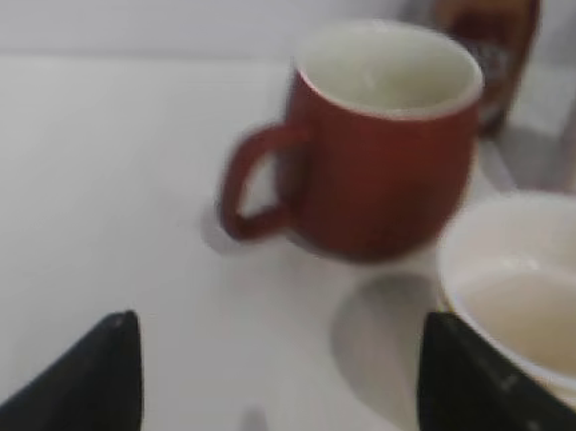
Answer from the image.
1. Check the photo: how much farther is the spot at pixel 122,174 than the spot at pixel 477,84?
a. 0.098 m
b. 0.143 m
c. 0.047 m
d. 0.068 m
d
2. Is the spot at pixel 497,71 less than 0.24 m away from where the picture was taken?
a. No
b. Yes
a
3. I need to know if the spot at pixel 259,211 is closer than 0.1 m to the camera.
a. No
b. Yes
a
4. From the viewpoint of this shot, is the spot at pixel 28,344 under 0.1 m away?
a. Yes
b. No
b
5. Am I right that the spot at pixel 165,96 is closer to the camera than the spot at pixel 86,398, or not?
a. Yes
b. No
b
